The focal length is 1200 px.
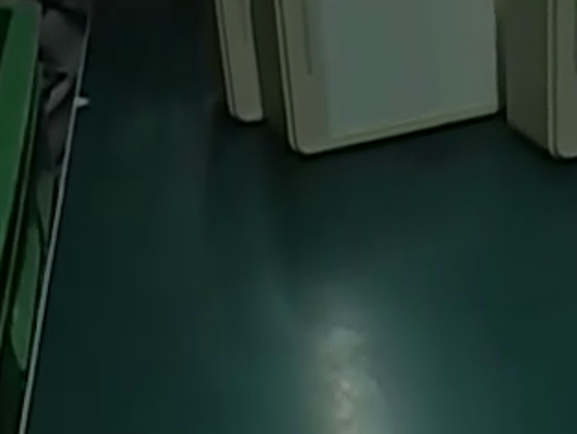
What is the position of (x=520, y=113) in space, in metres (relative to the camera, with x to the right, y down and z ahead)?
(0.125, -0.056, 0.644)

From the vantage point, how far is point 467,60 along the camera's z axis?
72.0 centimetres

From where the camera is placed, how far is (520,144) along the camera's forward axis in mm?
650

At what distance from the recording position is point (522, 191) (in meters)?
0.656

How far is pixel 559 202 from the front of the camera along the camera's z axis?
2.138 ft

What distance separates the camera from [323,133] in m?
0.724

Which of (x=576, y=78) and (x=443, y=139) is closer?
(x=576, y=78)

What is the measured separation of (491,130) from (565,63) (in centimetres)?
6.6

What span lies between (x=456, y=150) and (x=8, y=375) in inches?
10.78

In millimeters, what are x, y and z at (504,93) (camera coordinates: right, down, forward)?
(117, -67, 655)

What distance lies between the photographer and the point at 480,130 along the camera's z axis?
2.173 feet

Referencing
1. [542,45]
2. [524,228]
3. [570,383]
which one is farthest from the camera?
[570,383]

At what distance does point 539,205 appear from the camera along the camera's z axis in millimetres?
657

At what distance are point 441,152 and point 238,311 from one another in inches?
9.14

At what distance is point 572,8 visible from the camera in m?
0.596

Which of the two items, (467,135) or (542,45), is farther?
(467,135)

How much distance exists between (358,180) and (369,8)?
100 mm

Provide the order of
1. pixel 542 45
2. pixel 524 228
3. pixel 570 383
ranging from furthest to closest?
pixel 570 383
pixel 524 228
pixel 542 45

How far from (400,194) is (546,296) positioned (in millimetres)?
108

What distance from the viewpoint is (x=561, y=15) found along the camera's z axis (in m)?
0.592

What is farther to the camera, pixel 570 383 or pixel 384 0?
pixel 570 383

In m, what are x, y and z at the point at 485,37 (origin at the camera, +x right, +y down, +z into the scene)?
(0.118, -0.107, 0.720)

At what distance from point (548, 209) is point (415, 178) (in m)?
0.079
